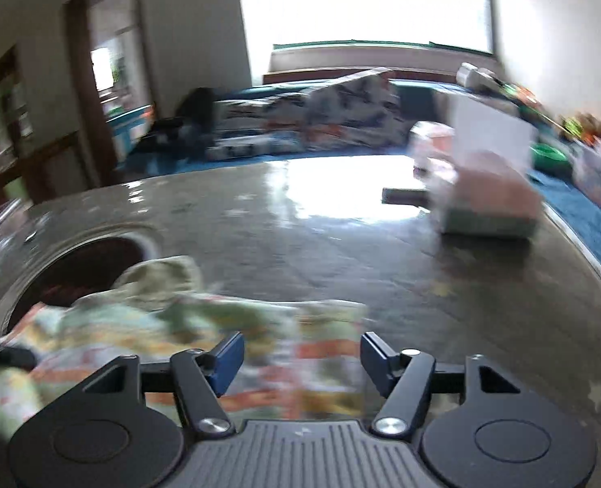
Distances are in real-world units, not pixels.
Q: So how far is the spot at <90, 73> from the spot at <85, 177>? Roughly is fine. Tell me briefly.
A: Somewhere around 986 mm.
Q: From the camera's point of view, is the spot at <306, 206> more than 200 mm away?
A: yes
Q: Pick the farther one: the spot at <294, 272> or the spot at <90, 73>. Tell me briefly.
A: It's the spot at <90, 73>.
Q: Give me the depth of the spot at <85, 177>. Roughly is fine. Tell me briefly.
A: Close to 2256 mm.
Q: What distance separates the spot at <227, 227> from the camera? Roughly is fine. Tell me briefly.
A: Depth: 338 mm.
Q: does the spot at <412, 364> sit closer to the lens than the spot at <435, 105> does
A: yes
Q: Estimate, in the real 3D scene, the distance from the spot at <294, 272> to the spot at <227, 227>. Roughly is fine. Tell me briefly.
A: My estimate is 118 mm.
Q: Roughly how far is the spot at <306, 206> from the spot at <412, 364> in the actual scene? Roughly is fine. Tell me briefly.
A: ~291 mm
